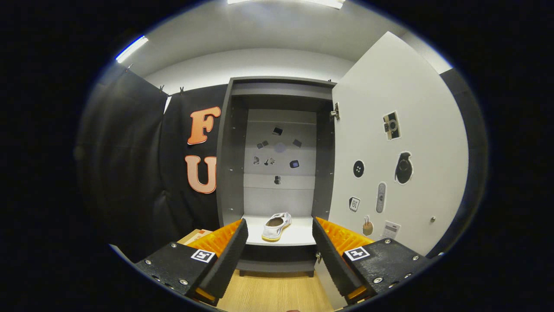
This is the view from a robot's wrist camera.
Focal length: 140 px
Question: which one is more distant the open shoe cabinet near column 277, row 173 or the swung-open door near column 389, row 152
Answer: open shoe cabinet

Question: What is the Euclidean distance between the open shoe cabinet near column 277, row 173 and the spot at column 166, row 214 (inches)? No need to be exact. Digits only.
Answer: 38

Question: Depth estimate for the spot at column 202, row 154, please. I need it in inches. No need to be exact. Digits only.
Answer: 34

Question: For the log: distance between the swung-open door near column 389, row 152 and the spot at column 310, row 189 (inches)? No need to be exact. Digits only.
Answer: 20

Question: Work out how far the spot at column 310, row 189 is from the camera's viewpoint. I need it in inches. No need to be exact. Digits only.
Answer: 26

